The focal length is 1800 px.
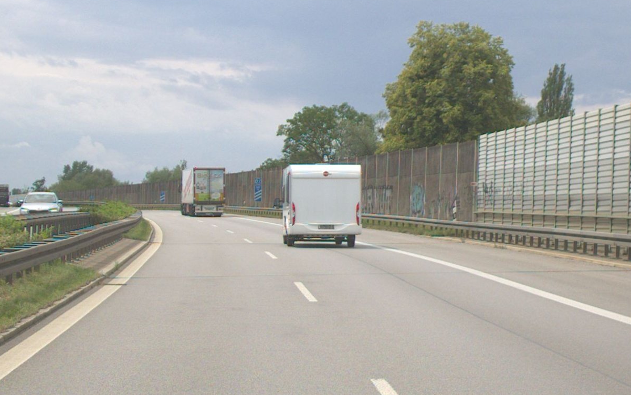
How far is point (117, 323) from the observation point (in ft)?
72.9

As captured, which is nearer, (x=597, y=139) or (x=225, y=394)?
(x=225, y=394)

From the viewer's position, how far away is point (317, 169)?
55.9 meters

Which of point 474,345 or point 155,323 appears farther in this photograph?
point 155,323

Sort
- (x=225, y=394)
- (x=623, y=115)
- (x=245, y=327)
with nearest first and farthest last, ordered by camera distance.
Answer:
(x=225, y=394)
(x=245, y=327)
(x=623, y=115)

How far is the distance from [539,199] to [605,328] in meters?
43.0

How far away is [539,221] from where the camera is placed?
65279mm

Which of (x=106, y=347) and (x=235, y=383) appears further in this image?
(x=106, y=347)

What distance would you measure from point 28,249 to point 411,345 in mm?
9410

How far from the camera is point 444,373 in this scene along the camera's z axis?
16.3 m

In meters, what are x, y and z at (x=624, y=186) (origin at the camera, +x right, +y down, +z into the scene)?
(8.90, -0.32, 52.02)

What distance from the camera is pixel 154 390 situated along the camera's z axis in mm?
14586

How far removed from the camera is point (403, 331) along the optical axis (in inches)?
848

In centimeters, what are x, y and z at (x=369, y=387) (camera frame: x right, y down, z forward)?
(46, 158, 1505)

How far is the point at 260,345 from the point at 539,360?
2.98 m

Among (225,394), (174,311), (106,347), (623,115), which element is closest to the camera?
(225,394)

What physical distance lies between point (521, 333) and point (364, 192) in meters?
34.8

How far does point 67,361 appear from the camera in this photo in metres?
16.9

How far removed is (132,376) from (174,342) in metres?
3.69

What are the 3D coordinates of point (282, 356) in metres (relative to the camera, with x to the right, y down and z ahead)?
(-0.33, 1.58, 17.95)

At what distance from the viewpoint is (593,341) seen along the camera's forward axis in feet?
67.5

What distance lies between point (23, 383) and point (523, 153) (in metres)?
55.3

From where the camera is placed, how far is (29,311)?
21679 mm
